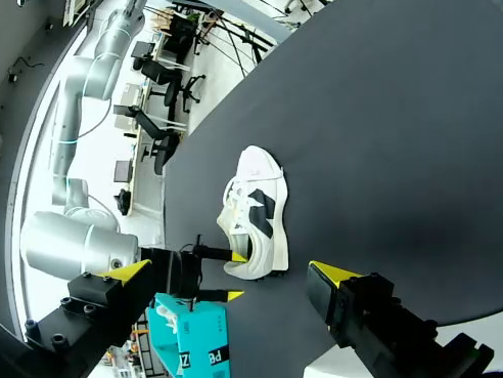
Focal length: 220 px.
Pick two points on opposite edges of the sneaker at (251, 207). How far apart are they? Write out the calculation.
Actual span ≈ 27.9 cm
Edge pixels: (251, 146), (253, 279)
Span in the image = √((253 - 251)² + (279 - 146)²) = 133 px
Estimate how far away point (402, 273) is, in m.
0.219
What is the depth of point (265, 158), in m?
0.451
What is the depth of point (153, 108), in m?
3.786
